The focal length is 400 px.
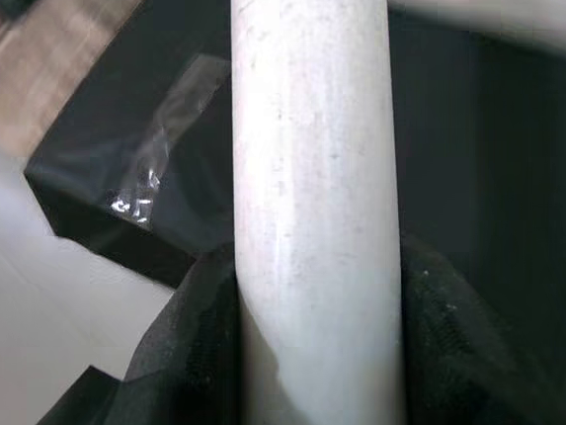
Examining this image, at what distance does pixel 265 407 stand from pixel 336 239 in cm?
3.1

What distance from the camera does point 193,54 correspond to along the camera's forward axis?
395 millimetres

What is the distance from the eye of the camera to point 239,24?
8.0cm

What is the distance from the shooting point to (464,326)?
61 millimetres

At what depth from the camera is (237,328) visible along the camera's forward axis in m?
0.07

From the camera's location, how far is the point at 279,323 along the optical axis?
0.223ft

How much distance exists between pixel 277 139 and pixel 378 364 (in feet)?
0.14

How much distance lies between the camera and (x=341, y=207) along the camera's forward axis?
68 mm

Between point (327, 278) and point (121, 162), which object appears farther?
point (121, 162)

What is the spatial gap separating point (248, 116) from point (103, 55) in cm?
52.0

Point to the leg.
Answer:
(314, 214)

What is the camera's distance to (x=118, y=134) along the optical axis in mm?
407

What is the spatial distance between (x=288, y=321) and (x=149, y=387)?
0.02 meters

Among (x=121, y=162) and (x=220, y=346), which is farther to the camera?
(x=121, y=162)

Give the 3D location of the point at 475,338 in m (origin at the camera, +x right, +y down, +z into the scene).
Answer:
(0.028, 0.019, 0.060)

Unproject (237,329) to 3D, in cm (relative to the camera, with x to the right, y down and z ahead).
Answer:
(-0.8, 2.2, 7.5)

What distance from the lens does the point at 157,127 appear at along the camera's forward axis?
0.37 m
